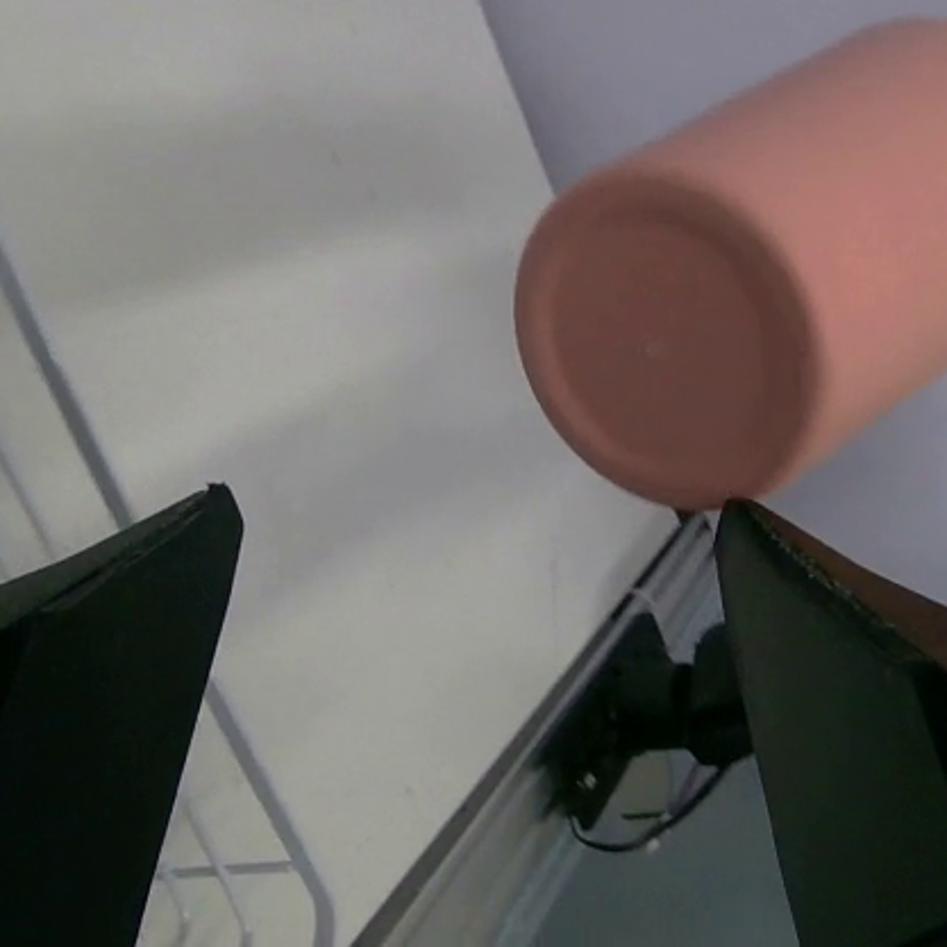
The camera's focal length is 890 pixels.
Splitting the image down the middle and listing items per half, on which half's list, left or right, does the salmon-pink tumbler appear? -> Right
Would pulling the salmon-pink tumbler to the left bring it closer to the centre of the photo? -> Yes
